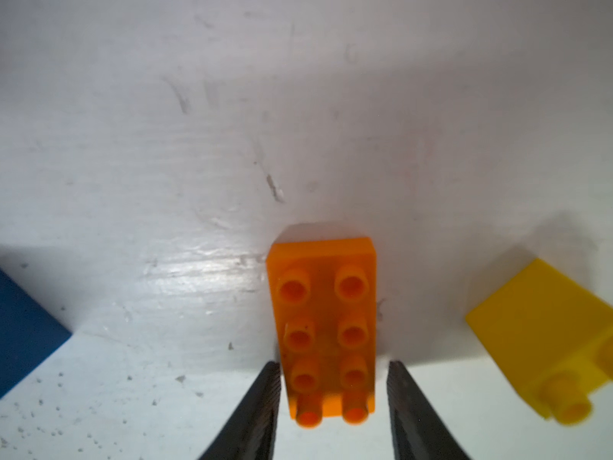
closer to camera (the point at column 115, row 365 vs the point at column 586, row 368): The point at column 586, row 368.
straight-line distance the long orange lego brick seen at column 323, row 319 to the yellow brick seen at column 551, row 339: 64 millimetres.
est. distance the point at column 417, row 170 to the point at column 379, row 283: 37 millimetres.
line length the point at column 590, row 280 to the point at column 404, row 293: 68 millimetres.
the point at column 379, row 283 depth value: 87 millimetres.
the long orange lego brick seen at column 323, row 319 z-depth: 78 millimetres.
